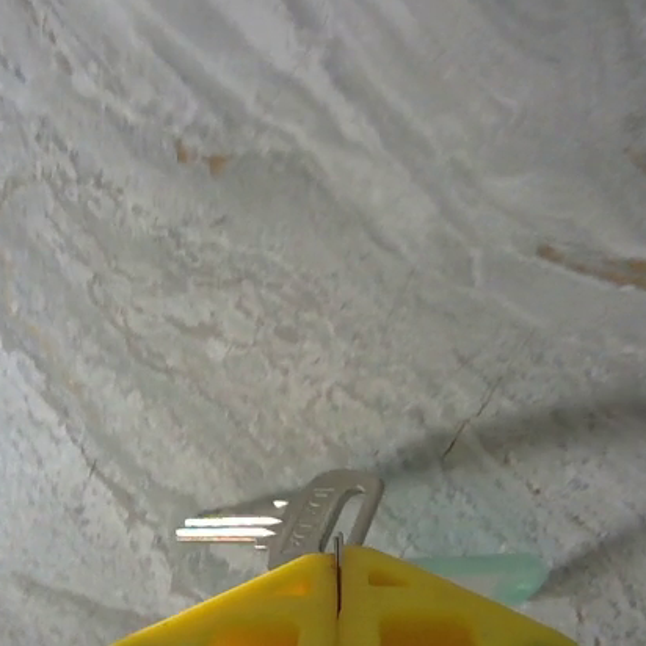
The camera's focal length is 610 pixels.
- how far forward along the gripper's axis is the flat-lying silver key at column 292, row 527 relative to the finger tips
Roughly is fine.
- 1 inch forward.
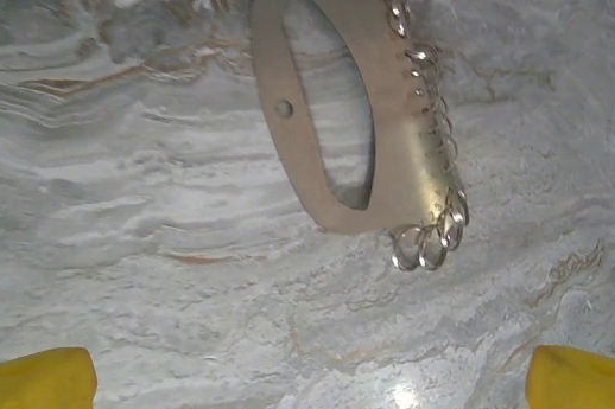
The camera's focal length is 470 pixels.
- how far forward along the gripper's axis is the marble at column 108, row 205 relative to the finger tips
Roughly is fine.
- 3 inches forward.
